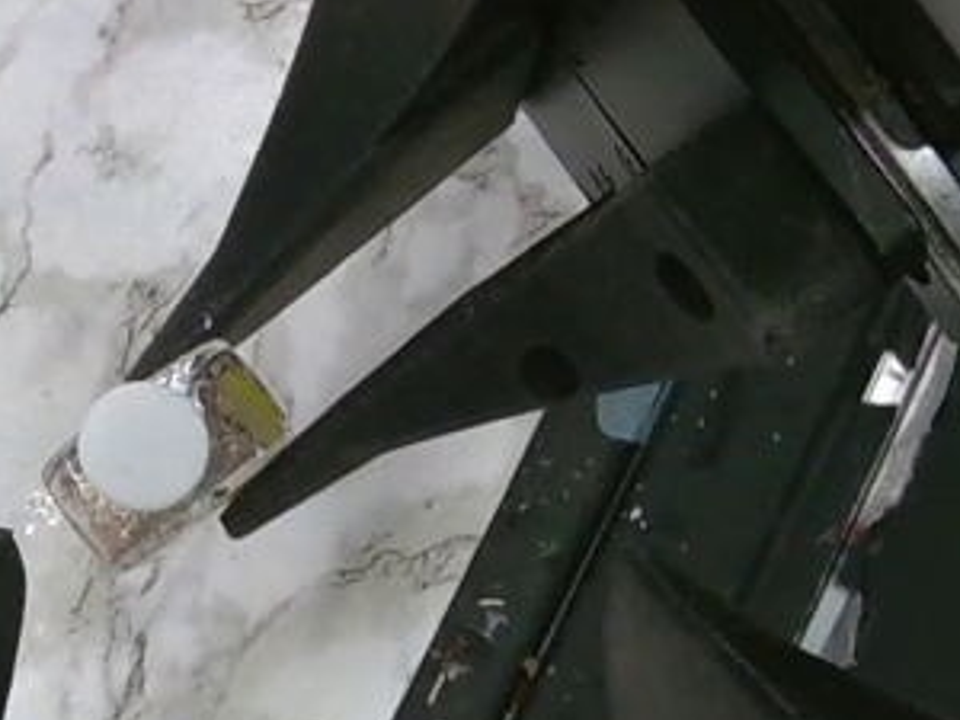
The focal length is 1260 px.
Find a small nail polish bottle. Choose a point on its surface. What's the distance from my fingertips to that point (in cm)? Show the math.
Where the fingertips would meet: at (300, 580), depth ≈ 14.9 cm
Small nail polish bottle: at (164, 452), depth ≈ 14.6 cm
Forward = object depth − fingertip depth = 14.6 − 14.9 = -0.3 cm
Right of the fingertips ≈ -1.6 cm
Down from the fingertips ≈ -1.5 cm
Distance = √(forward² + right² + down²) = √((-0.3)² + (-1.6)² + (-1.5)²) = 2.2 cm
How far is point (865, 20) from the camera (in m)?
0.112
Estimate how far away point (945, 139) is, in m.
0.113
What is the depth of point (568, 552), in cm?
35.2
